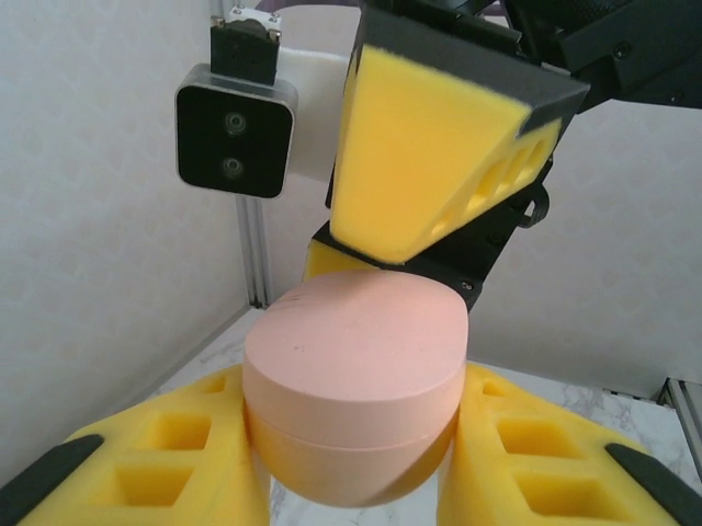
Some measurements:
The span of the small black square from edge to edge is 4.0 centimeters.
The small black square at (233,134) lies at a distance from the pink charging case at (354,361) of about 11.4 centimeters.
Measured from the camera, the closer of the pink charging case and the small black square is the pink charging case.
